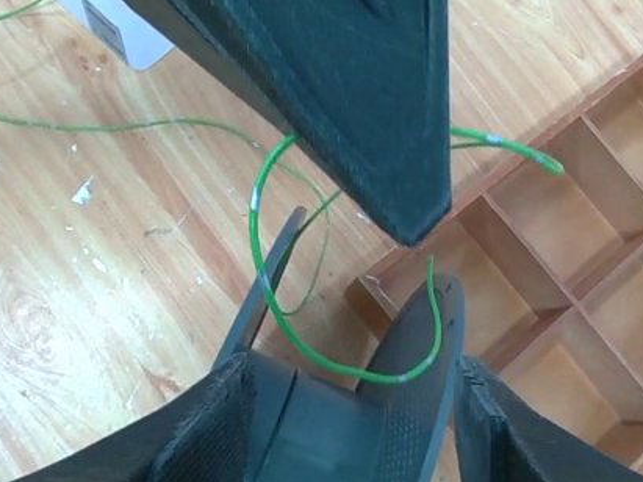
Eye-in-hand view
From where the picture was taken, the wooden divided tray located at 603,226 is about 42.7 cm away.
From the lens, pixel 574,398 is about 39.3 cm away.
Along the camera's viewing axis, pixel 601,351 is 36.7 cm out.
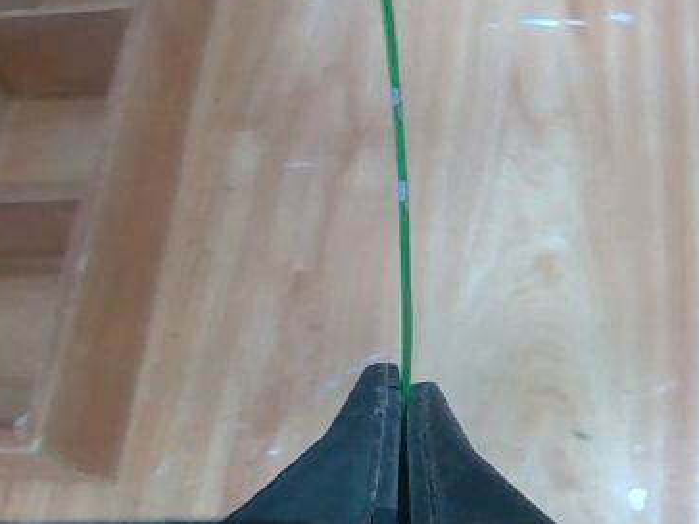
From where the picture was taken, pixel 93,382 is about 28.1 cm away.
From the lens, pixel 233,54 is about 36.8 cm away.
Along the camera's viewing axis, pixel 45,281 is 33.4 cm out.
